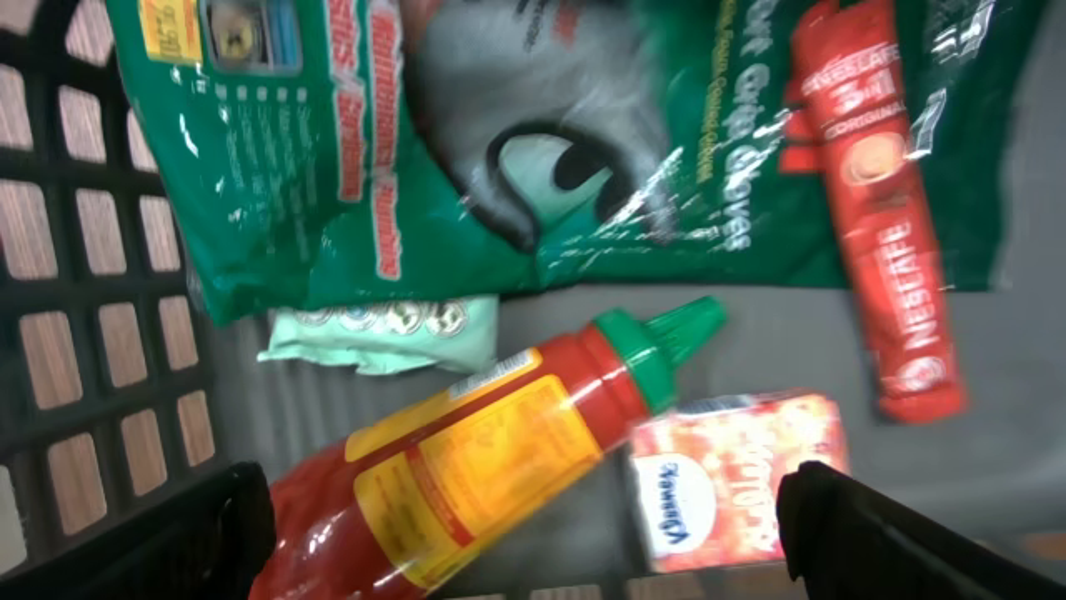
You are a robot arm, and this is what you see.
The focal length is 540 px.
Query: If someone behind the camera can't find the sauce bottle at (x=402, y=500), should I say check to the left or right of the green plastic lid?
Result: left
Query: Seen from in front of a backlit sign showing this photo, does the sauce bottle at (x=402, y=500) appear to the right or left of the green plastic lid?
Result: left
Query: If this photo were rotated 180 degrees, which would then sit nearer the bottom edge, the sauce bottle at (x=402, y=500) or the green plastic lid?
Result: the green plastic lid
